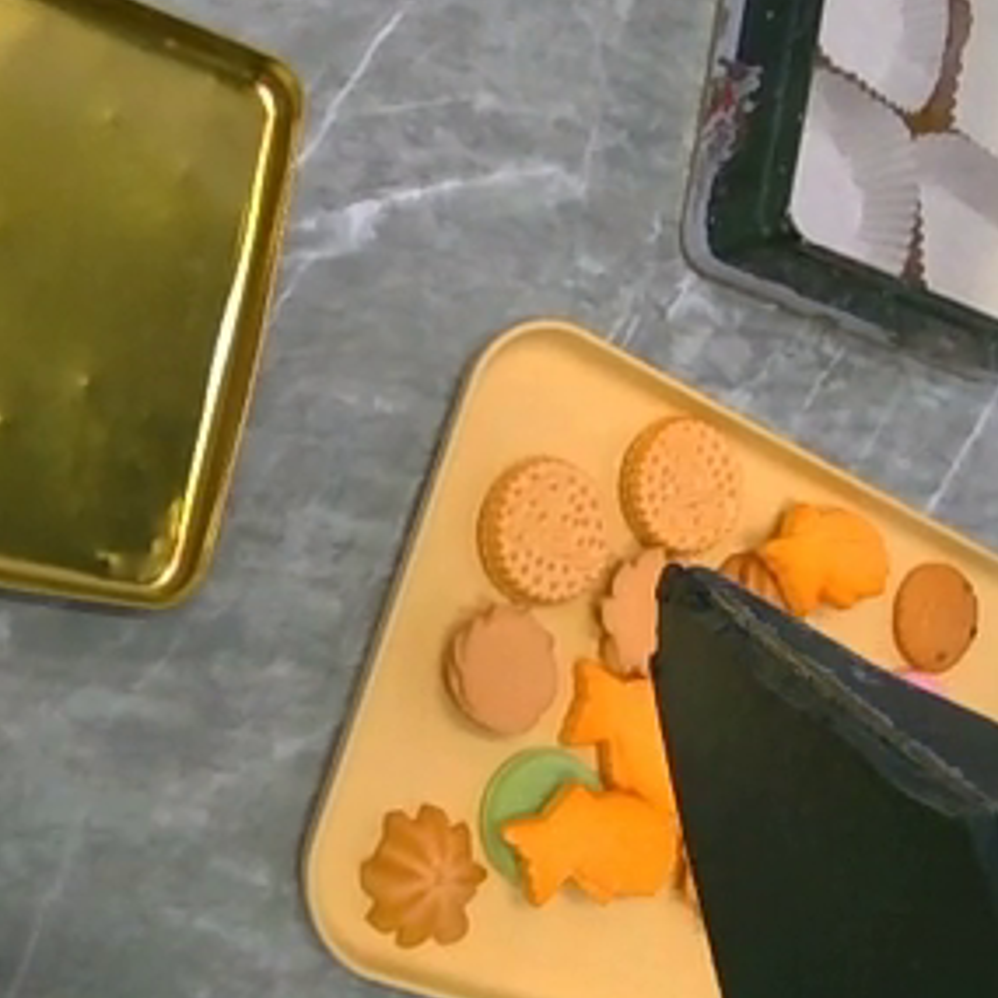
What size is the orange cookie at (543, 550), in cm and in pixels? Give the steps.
Physical span ≈ 4.7 cm
Endpoints: (530, 461), (552, 603)
Span in pixels = √((552 − 530)² + (603 − 461)²) = 144 px
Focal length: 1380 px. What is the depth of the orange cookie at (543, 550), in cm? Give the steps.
Distance from the camera = focal length × physical span / span in pixels = 1380 × 4.7 / 144 = 45.0 cm
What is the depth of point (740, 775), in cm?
11.9
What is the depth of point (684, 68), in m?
0.512
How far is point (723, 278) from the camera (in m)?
0.507
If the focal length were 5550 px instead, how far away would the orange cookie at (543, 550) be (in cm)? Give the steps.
Distance from the camera = focal length × physical span / span in pixels = 5550 × 4.7 / 144 = 181.1 cm
